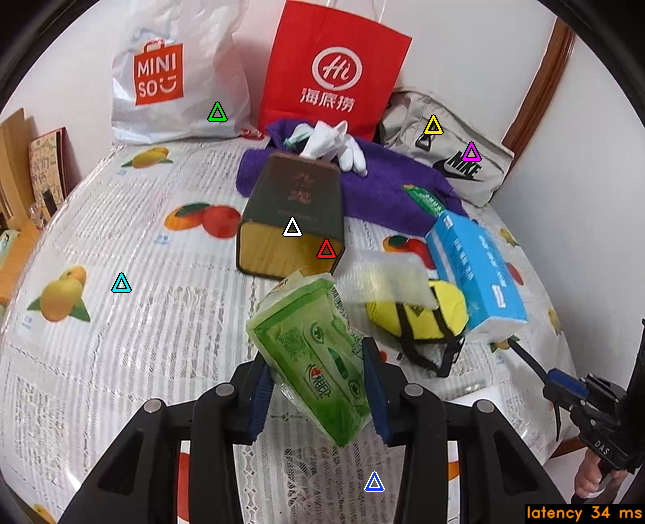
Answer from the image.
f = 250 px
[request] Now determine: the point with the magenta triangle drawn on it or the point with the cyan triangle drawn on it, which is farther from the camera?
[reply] the point with the magenta triangle drawn on it
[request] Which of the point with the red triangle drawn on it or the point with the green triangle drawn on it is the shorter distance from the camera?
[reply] the point with the red triangle drawn on it
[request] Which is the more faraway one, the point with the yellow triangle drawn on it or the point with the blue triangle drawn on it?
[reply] the point with the yellow triangle drawn on it
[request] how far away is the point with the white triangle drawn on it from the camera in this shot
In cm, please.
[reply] roughly 17.1 cm
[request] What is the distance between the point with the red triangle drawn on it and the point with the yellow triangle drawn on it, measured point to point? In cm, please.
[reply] roughly 41.4 cm
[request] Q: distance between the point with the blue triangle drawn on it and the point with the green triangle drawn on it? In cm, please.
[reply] roughly 48.2 cm
